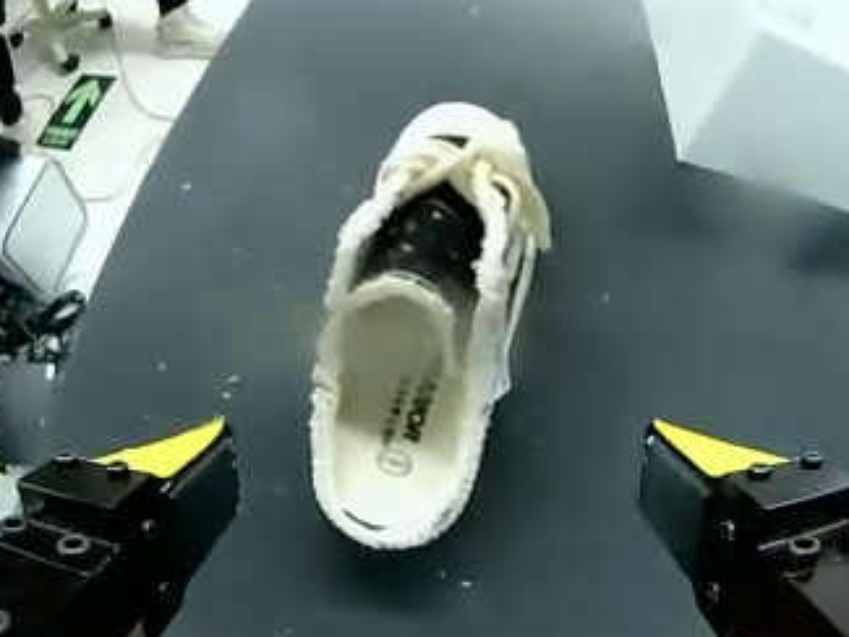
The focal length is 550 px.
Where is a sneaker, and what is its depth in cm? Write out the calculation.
Position in the image: (432, 267)
Edge pixels: (327, 299), (507, 351)
Size in the image = sqrt((507 - 327)**2 + (351 - 299)**2) = 187 px
Physical size ~ 7.9 cm
Distance = focal length * physical size / size in the image = 550 * 7.9 / 187 = 23.2 cm
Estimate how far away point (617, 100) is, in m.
0.443
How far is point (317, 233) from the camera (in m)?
0.334
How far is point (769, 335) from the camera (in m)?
0.343
